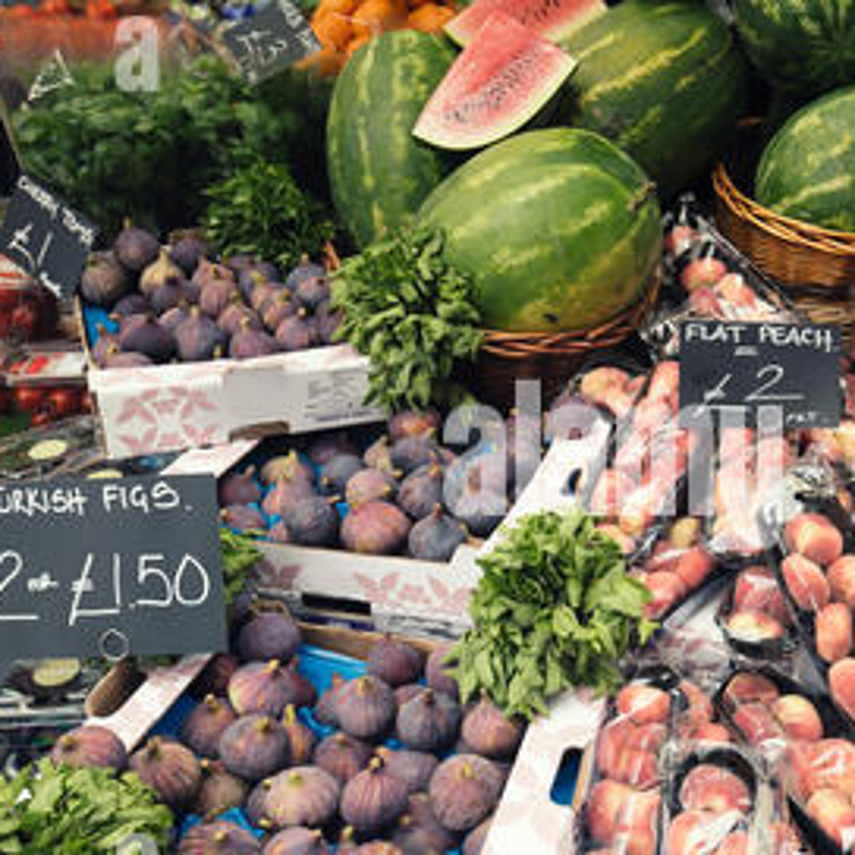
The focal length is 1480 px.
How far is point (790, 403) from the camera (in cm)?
128.4
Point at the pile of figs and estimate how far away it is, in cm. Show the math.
Position in the image: (322, 774)
Edge pixels: (58, 749), (498, 799)
Apparent size = √((498 − 58)² + (799 − 749)²) = 443 px
True size ≈ 33.2 cm
Depth = focal length × true size / apparent size = 1480 × 33.2 / 443 = 110.9 cm
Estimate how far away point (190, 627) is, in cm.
117.3
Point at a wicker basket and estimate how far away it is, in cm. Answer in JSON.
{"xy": [821, 246], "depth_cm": 155.3}
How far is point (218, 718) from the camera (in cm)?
115.5
